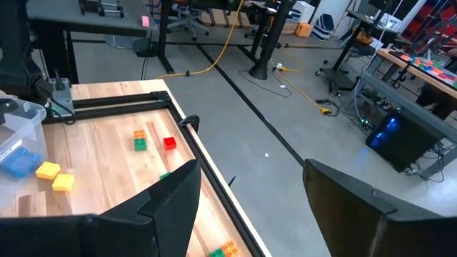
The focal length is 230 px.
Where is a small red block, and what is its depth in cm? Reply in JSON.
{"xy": [168, 140], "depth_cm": 68.4}
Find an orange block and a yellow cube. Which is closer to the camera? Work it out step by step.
Orange block: pixel (138, 133), depth ≈ 67.6 cm
Yellow cube: pixel (46, 172), depth ≈ 51.4 cm
Depths: 51.4 < 67.6
Closer to the camera: yellow cube
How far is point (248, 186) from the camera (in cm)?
174.7
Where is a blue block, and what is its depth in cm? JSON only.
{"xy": [21, 163], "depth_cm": 48.3}
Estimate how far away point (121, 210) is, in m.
0.061
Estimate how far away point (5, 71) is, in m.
0.504
